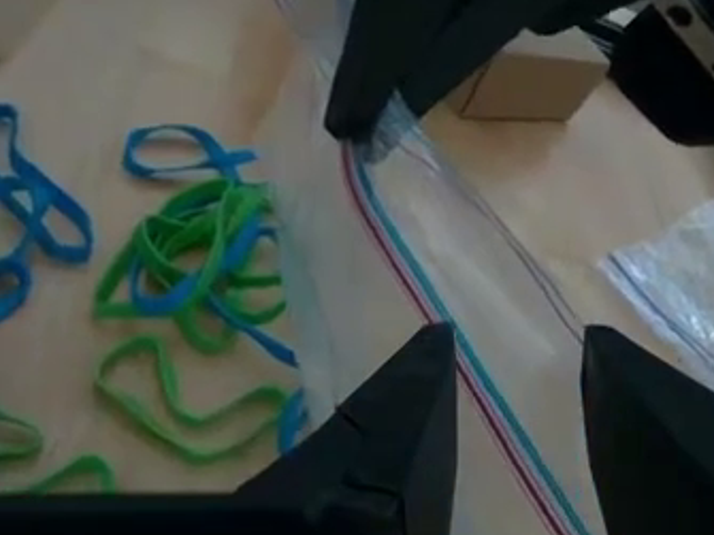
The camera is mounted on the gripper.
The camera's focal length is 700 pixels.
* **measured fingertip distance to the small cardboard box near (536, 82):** 353 millimeters.
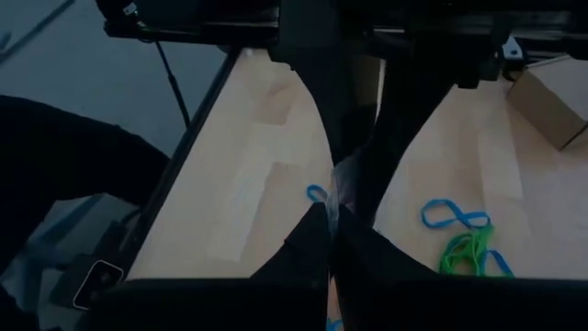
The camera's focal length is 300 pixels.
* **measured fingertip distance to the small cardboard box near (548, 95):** 406 millimeters.
